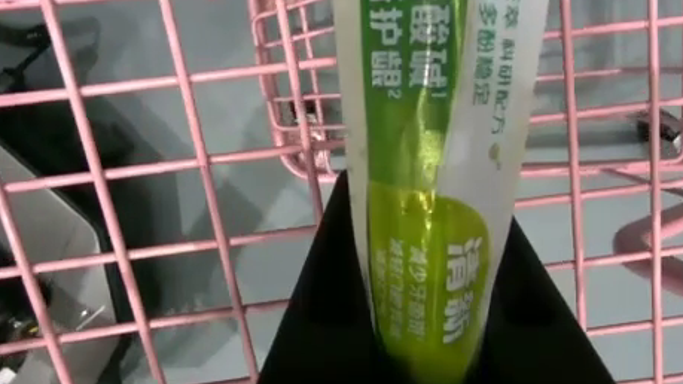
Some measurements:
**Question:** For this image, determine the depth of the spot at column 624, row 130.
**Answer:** 65.5cm

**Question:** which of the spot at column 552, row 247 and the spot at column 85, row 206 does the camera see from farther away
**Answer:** the spot at column 552, row 247

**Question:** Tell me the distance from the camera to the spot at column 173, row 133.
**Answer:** 74.4cm

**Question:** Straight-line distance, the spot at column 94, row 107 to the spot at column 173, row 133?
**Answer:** 11.8cm

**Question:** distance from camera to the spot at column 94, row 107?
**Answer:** 73.6cm

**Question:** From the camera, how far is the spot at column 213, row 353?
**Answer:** 77.5cm

